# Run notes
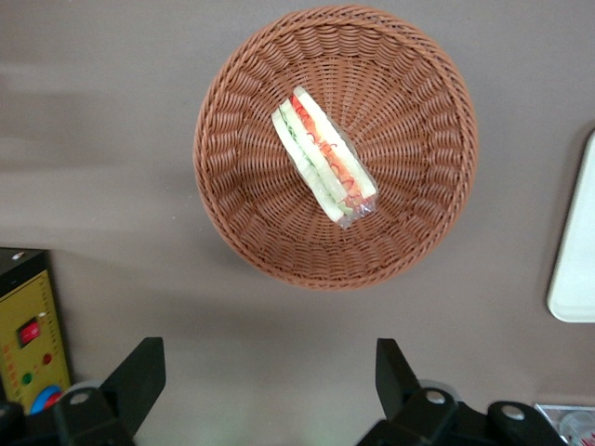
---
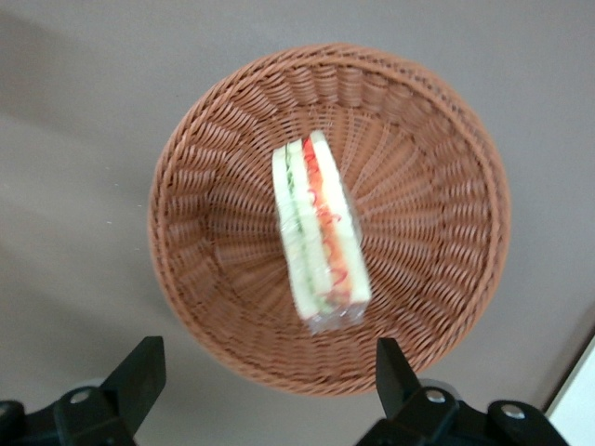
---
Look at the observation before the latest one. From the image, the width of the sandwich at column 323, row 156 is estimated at 2.1 inches.
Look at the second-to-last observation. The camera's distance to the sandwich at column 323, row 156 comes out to 12.9 inches.
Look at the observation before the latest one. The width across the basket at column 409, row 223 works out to 11.3 inches.
